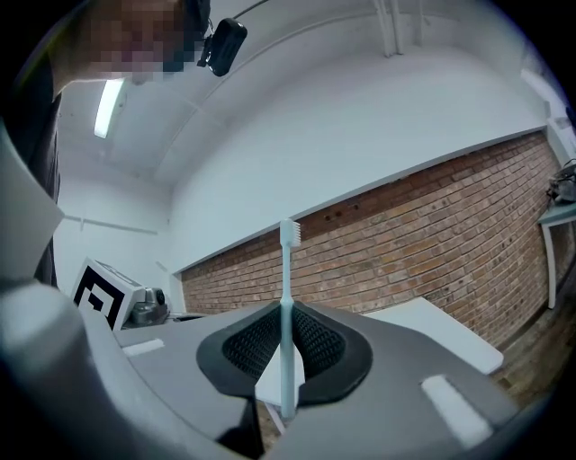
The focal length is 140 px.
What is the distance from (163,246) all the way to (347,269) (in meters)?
2.513

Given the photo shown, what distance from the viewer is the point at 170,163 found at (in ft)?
5.588

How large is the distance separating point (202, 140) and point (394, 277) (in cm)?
259.5

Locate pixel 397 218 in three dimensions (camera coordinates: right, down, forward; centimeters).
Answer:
(60.7, -6.5, 64.3)

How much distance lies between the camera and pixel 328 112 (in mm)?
800

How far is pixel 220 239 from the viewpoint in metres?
1.089

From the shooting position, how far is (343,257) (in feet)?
2.487

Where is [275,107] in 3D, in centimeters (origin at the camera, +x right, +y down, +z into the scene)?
(-12.9, -121.8, 106.9)

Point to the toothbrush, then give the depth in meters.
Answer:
(286, 296), 0.105 meters

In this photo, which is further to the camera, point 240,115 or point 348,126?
point 240,115

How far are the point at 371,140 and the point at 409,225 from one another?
53.7 cm

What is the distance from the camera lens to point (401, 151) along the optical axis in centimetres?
55.3

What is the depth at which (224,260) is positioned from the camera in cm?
123.5

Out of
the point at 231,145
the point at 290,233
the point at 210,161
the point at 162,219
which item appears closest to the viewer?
the point at 290,233

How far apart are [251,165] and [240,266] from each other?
2.831ft

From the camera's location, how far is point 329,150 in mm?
753

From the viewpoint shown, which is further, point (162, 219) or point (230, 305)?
point (162, 219)

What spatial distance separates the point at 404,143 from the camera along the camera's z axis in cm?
54.6
